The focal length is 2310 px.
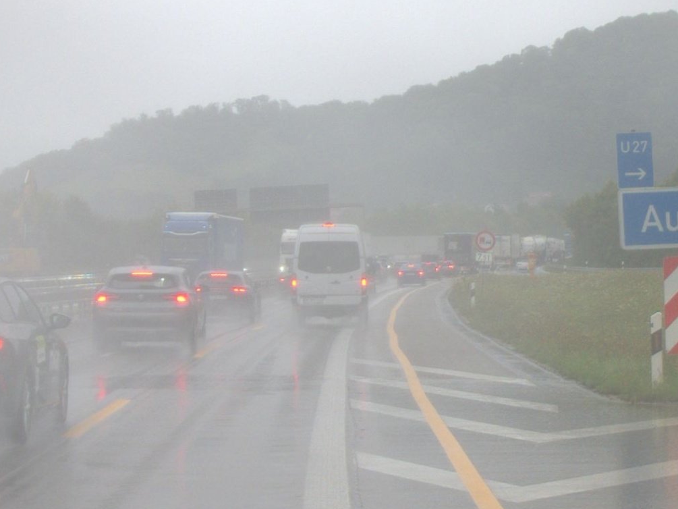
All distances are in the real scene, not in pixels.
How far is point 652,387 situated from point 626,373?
37 centimetres

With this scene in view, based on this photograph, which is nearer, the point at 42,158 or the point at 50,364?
the point at 42,158

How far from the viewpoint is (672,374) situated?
28522 mm

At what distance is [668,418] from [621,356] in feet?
3.11

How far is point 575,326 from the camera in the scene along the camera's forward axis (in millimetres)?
28702

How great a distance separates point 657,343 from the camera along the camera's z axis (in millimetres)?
28521

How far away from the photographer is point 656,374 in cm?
2853

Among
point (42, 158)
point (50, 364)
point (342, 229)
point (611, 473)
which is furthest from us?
point (342, 229)

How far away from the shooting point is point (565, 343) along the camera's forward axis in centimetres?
2870

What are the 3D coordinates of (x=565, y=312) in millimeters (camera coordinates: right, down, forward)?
(2811, 724, 28718)

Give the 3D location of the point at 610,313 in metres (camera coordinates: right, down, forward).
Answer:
(3.38, 0.72, 28.71)

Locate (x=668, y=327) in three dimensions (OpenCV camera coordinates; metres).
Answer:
(4.06, 0.89, 28.55)

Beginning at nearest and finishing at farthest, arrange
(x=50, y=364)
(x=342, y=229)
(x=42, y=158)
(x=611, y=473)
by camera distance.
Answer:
(x=42, y=158), (x=50, y=364), (x=611, y=473), (x=342, y=229)

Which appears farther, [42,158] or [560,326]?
[560,326]

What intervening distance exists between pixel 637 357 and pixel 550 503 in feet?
6.84

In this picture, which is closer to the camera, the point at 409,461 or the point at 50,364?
the point at 50,364

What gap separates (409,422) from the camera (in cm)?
2886

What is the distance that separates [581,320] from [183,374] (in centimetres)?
1158

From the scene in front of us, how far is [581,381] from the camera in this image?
28683mm

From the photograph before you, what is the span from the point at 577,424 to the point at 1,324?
12.3 meters

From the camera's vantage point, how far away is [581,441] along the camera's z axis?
28.6 meters

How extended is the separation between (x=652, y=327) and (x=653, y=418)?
1123 mm

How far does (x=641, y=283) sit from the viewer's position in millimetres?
28619
